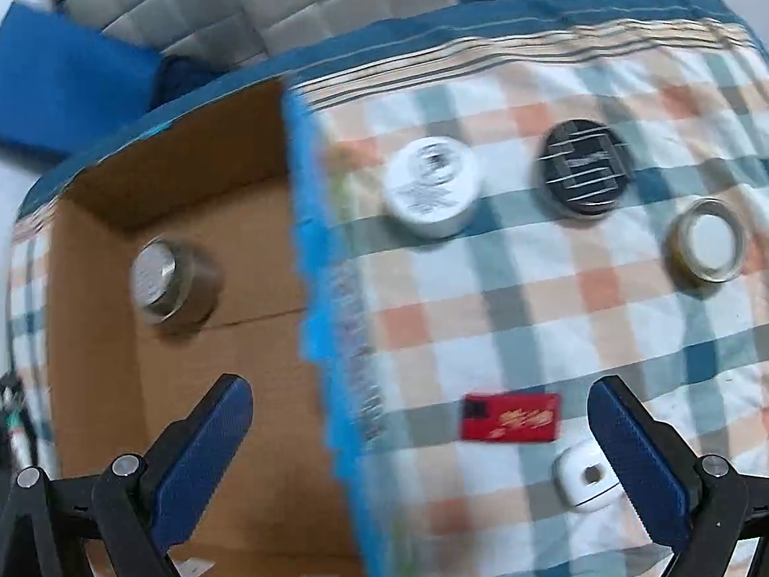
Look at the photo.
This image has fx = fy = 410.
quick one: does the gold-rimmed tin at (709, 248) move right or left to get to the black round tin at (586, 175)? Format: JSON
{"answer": "left"}
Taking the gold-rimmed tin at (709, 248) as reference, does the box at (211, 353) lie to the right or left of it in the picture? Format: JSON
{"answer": "left"}
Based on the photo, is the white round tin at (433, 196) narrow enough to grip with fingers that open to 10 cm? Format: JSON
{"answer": true}
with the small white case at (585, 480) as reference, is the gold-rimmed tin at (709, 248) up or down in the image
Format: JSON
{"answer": "up"}
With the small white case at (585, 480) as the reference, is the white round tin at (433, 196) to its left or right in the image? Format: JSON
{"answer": "left"}
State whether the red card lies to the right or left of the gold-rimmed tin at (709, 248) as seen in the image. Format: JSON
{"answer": "left"}
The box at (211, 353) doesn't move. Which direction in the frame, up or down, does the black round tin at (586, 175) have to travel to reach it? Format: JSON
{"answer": "down"}
